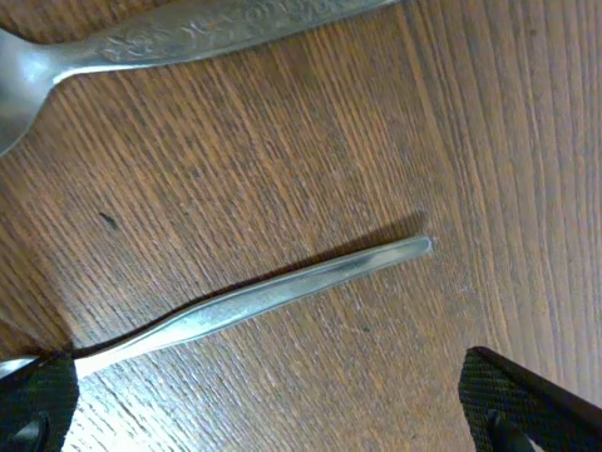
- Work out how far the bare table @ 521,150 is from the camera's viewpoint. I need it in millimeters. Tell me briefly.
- The bare table @ 521,150 lies at roughly 128 mm from the camera.
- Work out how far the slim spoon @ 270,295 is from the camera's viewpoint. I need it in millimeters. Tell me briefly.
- The slim spoon @ 270,295 lies at roughly 110 mm from the camera.
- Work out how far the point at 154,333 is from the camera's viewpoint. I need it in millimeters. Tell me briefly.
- The point at 154,333 lies at roughly 100 mm from the camera.
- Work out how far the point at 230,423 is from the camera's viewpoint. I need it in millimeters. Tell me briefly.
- The point at 230,423 lies at roughly 120 mm from the camera.
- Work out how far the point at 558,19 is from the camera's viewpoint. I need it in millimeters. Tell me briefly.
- The point at 558,19 lies at roughly 117 mm from the camera.
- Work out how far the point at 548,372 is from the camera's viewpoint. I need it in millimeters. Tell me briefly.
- The point at 548,372 lies at roughly 174 mm from the camera.
